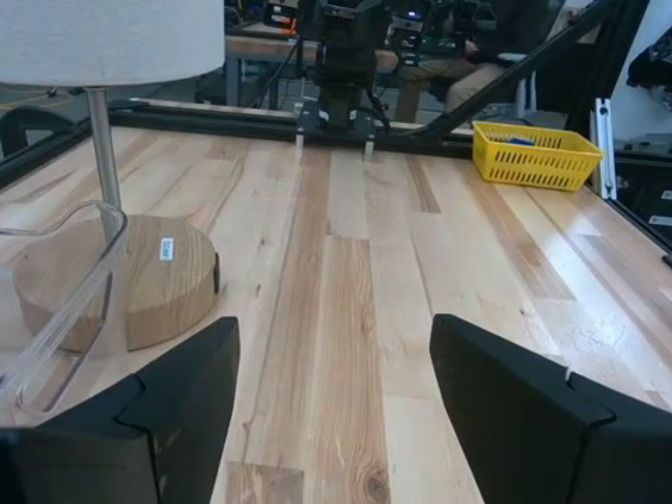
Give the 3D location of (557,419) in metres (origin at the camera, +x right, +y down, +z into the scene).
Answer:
(0.031, 0.024, 0.066)

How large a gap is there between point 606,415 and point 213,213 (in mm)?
450

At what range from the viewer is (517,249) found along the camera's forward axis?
0.479 m

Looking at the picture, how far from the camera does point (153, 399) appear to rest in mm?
62

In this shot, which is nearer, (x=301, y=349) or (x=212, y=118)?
(x=301, y=349)

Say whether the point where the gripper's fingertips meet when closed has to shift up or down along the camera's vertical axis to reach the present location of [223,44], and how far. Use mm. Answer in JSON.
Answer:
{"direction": "up", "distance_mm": 147}

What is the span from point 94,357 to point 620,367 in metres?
0.363

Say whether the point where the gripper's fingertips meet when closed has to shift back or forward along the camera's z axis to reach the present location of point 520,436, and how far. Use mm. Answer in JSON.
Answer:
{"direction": "back", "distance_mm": 35}

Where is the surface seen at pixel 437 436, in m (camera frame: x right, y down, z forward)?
(0.058, 0.106, 0.264)

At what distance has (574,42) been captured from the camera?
0.665 m

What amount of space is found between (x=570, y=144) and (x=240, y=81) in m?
1.671

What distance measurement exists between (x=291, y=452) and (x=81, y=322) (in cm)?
15.1

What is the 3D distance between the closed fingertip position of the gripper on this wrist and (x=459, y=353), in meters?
0.029

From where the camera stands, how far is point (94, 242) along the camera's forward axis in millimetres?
334

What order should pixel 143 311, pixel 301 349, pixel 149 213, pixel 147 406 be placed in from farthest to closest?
pixel 149 213, pixel 301 349, pixel 143 311, pixel 147 406

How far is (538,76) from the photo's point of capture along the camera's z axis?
0.717m

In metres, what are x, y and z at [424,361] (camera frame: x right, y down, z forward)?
(0.060, 0.076, 0.317)

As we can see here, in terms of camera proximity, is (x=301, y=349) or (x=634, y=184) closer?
(x=301, y=349)

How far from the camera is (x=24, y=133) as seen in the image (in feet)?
1.958

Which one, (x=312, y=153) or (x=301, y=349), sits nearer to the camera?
(x=301, y=349)

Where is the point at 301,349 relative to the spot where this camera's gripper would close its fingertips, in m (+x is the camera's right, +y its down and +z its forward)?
(-0.025, 0.047, 0.203)

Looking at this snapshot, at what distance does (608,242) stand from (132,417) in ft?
1.842

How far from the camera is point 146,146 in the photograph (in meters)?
0.634

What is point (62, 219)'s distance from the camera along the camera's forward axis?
1.409ft

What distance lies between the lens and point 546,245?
0.493 m

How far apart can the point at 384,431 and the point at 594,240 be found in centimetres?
38.1

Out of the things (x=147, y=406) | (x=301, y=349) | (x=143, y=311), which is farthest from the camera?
(x=301, y=349)
